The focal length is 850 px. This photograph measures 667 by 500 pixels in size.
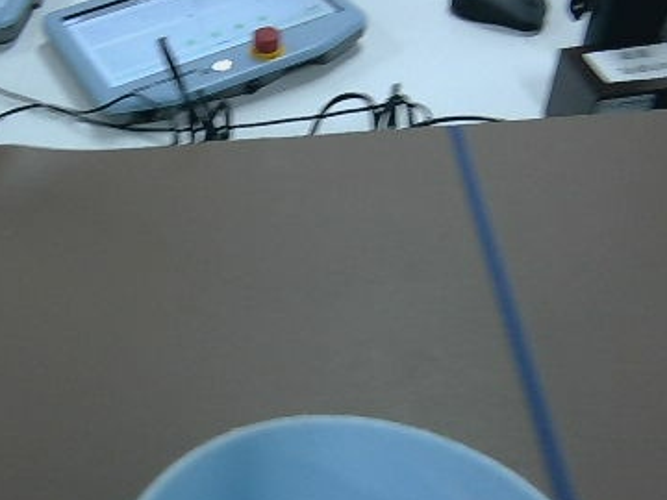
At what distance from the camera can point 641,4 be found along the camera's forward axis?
29.07 inches

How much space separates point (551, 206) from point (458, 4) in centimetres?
42.3

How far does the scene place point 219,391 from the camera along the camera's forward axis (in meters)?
0.472

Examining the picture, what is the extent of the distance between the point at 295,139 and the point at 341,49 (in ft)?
0.891

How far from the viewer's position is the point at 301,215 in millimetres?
582

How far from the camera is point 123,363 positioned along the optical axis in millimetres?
483

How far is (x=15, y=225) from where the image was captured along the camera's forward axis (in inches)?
22.29

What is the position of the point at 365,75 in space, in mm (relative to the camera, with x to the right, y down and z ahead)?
(32, -177, 868)

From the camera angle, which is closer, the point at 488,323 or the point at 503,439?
the point at 503,439

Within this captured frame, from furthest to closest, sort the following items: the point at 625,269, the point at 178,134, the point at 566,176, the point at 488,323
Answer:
the point at 178,134
the point at 566,176
the point at 625,269
the point at 488,323

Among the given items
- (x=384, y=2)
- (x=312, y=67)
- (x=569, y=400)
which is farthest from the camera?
(x=384, y=2)

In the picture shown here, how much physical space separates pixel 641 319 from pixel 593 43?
1.109ft

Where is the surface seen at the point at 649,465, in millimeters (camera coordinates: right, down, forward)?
(158, 109, 447)

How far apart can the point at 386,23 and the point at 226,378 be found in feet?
1.877

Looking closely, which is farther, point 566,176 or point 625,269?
point 566,176

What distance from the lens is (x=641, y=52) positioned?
29.80 inches

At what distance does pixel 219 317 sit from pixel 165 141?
1.028 feet

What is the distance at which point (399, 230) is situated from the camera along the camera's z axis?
57.4 cm

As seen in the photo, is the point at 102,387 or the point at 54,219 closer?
the point at 102,387

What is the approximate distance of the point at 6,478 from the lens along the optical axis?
0.426 metres

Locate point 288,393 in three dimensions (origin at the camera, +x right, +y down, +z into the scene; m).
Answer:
(-0.025, 0.079, 0.472)

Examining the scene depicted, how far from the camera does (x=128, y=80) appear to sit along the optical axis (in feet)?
2.712

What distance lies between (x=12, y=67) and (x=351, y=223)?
477 mm
